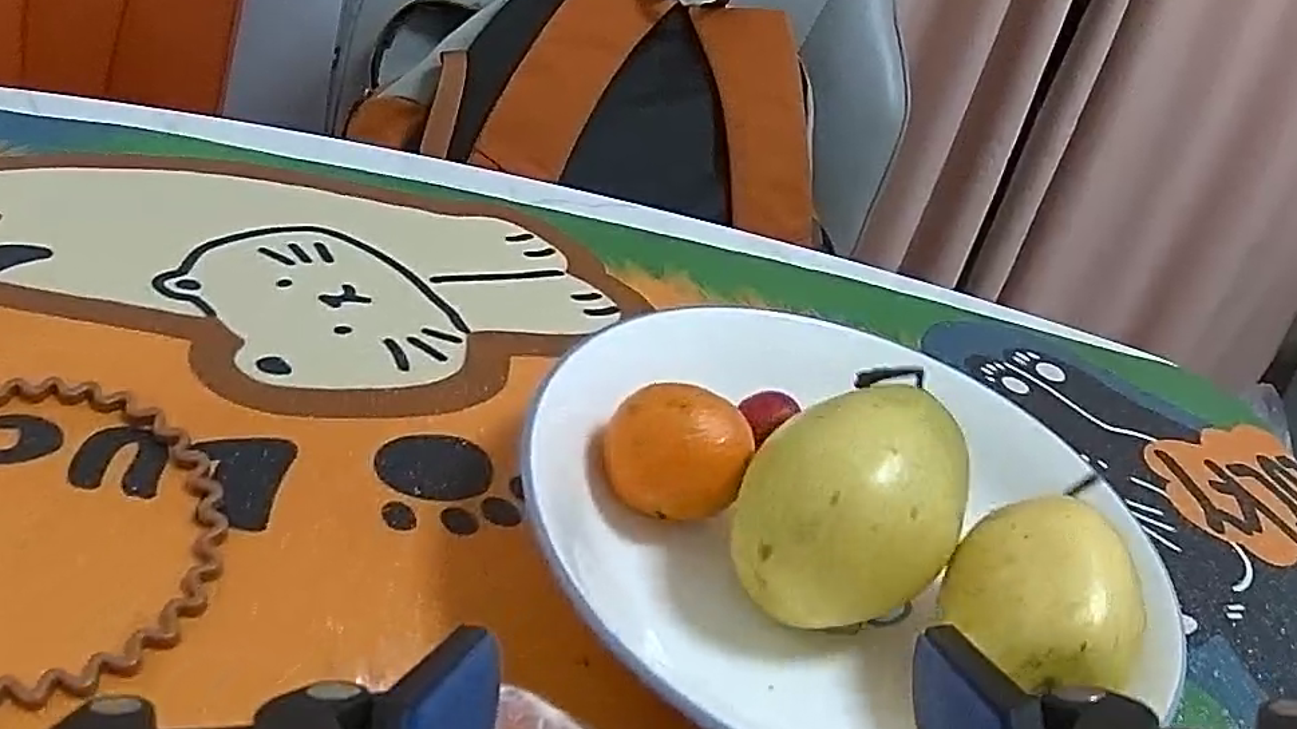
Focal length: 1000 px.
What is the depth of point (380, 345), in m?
0.339
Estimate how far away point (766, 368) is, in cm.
34.7
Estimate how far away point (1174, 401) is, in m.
0.519
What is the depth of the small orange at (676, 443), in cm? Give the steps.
True size ≈ 3.9 cm
Opposite edges: (647, 514), (700, 387)
Size in pixels = √((700 - 647)² + (514 - 387)²) = 138 px
Depth = focal length · true size / size in pixels = 1000 · 3.9 / 138 = 28.3 cm
